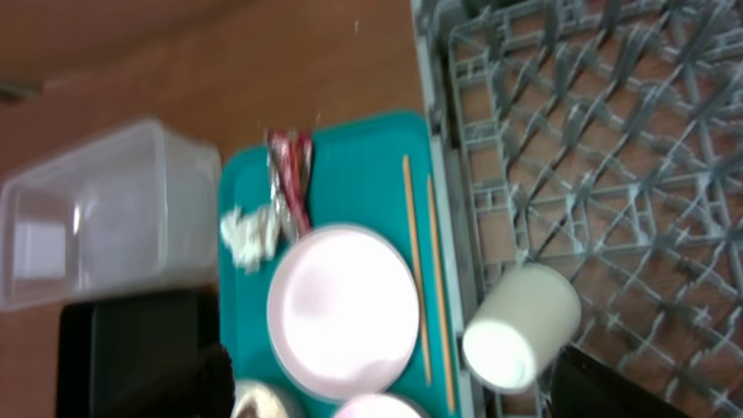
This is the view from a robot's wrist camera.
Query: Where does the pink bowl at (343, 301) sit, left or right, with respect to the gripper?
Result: left
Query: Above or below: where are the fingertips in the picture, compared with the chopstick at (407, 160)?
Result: below
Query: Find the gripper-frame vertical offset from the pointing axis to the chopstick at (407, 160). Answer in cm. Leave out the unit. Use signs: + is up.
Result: -5.4
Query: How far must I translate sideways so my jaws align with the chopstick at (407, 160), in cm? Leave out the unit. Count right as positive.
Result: +1.6
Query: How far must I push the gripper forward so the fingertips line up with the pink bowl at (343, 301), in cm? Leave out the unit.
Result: 30.3
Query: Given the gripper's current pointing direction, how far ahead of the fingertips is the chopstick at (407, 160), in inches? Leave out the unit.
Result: 14.3
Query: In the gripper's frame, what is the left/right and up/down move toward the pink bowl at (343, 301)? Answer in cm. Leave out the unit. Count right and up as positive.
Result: -5.6, -20.1
